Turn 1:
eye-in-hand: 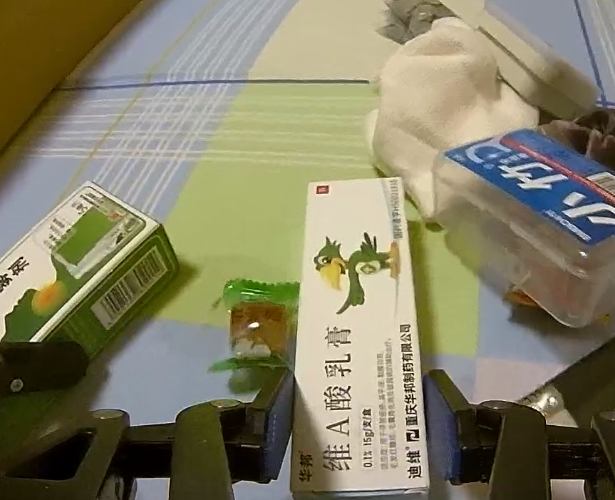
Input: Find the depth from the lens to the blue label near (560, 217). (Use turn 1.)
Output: ~0.153 m.
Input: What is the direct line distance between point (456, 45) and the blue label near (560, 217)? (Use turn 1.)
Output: ~0.117 m.
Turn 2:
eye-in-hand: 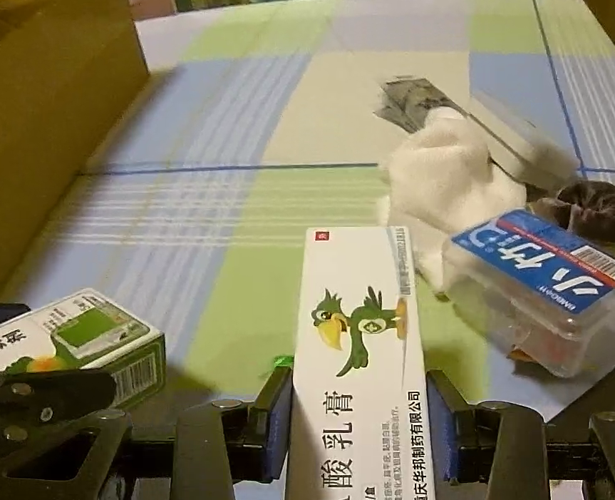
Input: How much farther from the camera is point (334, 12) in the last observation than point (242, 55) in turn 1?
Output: 0.208 m.
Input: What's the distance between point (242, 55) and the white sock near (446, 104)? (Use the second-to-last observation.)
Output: ~0.177 m.
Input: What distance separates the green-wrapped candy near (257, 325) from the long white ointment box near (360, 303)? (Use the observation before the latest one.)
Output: ~0.051 m.
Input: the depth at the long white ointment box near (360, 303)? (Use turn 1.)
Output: ~0.156 m.
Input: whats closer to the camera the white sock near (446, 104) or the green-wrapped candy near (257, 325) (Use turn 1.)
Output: The green-wrapped candy.
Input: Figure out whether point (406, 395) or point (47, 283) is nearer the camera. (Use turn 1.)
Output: Point (406, 395).
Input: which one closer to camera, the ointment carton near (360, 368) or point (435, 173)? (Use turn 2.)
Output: The ointment carton near (360, 368).
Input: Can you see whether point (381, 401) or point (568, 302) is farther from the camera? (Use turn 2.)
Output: Point (568, 302).
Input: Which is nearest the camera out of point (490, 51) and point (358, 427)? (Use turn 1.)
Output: Point (358, 427).
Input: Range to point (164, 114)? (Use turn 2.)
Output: ~0.449 m.
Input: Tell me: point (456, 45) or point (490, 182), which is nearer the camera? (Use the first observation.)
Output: Point (490, 182).
